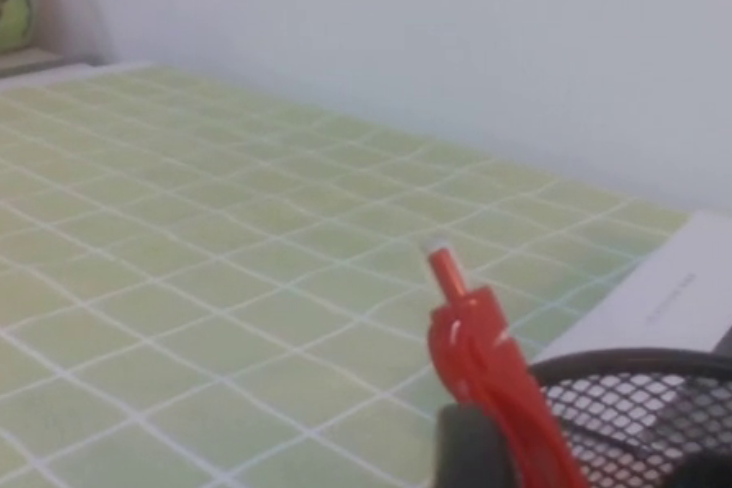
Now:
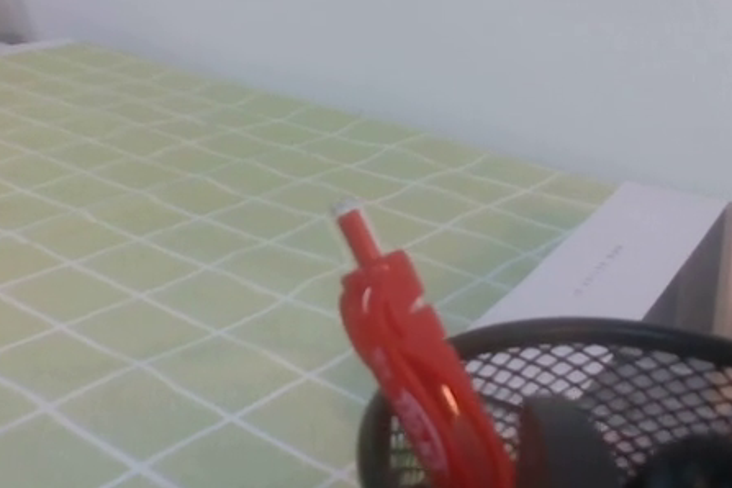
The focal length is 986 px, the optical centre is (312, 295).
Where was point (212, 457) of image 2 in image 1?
[291, 470]
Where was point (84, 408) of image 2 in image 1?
[171, 419]
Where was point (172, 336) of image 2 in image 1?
[252, 352]
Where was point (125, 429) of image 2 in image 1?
[209, 441]
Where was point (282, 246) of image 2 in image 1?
[356, 267]
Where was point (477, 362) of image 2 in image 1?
[558, 388]
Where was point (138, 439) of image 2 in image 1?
[222, 450]
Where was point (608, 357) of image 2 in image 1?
[684, 387]
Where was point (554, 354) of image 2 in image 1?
[633, 383]
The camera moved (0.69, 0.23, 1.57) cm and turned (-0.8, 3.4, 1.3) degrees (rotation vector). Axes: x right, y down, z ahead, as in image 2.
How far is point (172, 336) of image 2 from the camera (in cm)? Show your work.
In image 1: (252, 352)
Lens distortion: small
Corrected for the turn = (252, 352) rotated by (0.8, -3.4, -1.3) degrees = (194, 340)
Parallax in x = 194 - 172 = 22 px
Pixels from centre = 194 - 312 = -118 px
Depth = (focal length * move right - pixels from centre * move ahead) / parallax = (986 * 0.69 - (-118) * 1.57) / 22 = (680.34 - (-185.26)) / 22 = 865.6 / 22 = 39.3 cm
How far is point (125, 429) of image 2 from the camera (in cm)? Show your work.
In image 1: (209, 441)
Lens distortion: small
Corrected for the turn = (209, 441) rotated by (0.8, -3.4, -1.3) degrees = (153, 431)
Parallax in x = 153 - 125 = 28 px
Pixels from centre = 153 - 312 = -159 px
Depth = (focal length * move right - pixels from centre * move ahead) / parallax = (986 * 0.69 - (-159) * 1.57) / 28 = (680.34 - (-249.63)) / 28 = 929.97 / 28 = 33.2 cm
